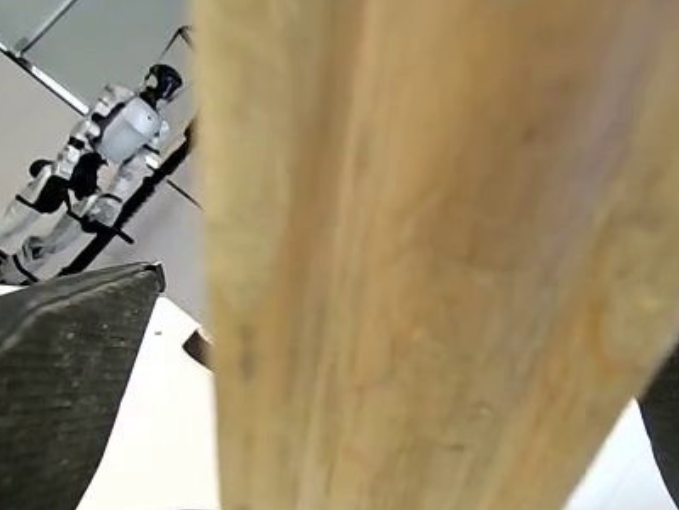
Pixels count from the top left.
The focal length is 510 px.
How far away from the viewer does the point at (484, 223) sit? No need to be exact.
That's 6 centimeters.
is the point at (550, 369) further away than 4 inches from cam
no
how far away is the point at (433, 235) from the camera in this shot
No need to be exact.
Roughly 6 centimeters from the viewpoint.
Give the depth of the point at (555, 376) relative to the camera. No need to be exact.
The depth is 7 centimeters.
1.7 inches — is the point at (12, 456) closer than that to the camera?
no
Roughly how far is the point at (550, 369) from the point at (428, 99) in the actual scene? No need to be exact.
Straight line: 4 centimeters.
